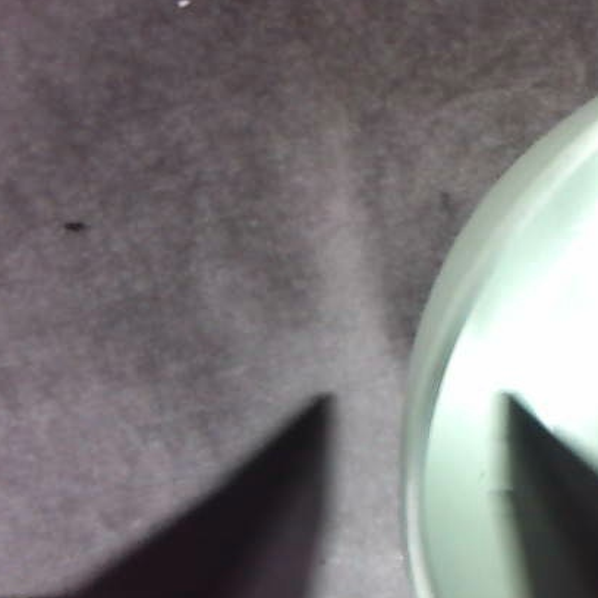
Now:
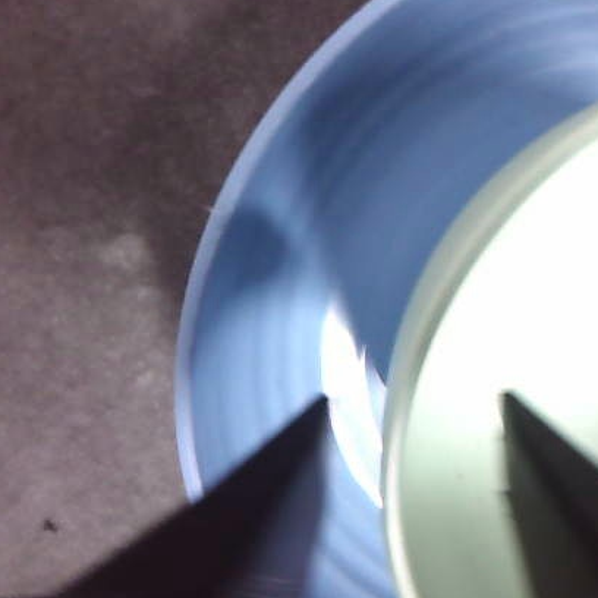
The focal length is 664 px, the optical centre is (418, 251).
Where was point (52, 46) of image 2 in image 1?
out of view
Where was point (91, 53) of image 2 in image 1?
out of view
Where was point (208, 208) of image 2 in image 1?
out of view
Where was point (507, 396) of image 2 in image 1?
on the gripper
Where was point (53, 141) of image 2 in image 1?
out of view
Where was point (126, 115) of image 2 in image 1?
out of view
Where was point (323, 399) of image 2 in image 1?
on the gripper
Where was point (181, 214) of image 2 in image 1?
out of view
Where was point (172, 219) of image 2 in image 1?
out of view
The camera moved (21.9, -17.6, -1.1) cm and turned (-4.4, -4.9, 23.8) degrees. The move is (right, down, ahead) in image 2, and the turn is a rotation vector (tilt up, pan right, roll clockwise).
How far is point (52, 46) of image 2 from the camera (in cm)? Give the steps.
Match in image 1: out of view, so can't triangulate
Depth by eye: about 13.5 cm
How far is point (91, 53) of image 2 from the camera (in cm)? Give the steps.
Match in image 1: out of view, so can't triangulate
Depth by eye: about 13.7 cm
